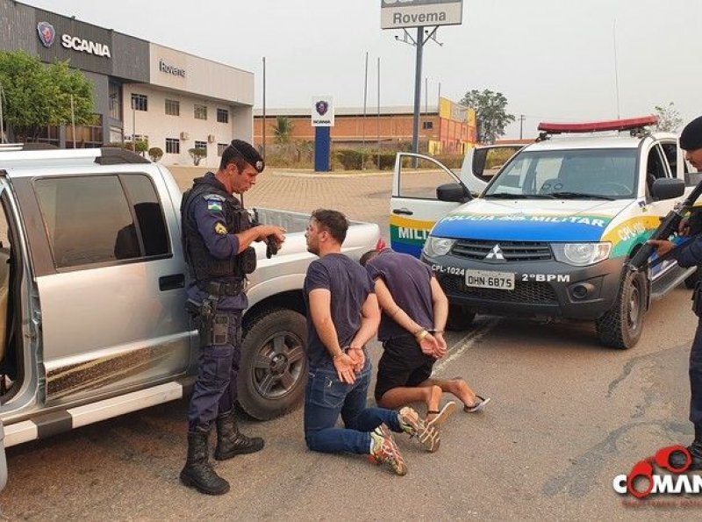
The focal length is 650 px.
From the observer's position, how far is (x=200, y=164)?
49.7m

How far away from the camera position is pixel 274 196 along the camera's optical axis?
2270 centimetres

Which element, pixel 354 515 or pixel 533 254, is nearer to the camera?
pixel 354 515

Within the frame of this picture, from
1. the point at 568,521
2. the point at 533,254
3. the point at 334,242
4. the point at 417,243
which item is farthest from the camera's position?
the point at 417,243

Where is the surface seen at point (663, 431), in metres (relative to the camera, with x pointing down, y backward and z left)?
(1.04, -3.96, -1.90)

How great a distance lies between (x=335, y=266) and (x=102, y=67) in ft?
131

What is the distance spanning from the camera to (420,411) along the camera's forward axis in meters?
4.31

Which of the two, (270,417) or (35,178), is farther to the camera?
(270,417)

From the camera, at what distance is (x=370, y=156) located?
44.5 meters

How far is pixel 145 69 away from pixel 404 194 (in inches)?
1535

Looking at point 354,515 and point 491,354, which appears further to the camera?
point 491,354

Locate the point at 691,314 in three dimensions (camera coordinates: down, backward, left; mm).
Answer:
(573, -6957, -3649)

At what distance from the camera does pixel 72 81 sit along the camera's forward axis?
96.4 ft

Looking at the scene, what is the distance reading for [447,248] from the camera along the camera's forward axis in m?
5.78

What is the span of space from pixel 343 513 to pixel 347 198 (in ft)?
65.8

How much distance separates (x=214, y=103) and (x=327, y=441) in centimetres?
5187

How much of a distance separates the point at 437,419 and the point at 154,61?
43.4 m

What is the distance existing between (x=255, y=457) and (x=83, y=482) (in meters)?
0.89

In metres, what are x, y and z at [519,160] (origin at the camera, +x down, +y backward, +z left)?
(-1.08, -6.93, -1.79)

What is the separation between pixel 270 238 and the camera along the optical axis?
338 cm

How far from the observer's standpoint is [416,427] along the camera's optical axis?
141 inches

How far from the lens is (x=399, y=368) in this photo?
13.3 feet

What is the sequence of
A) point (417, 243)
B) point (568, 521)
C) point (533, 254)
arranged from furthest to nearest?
point (417, 243)
point (533, 254)
point (568, 521)
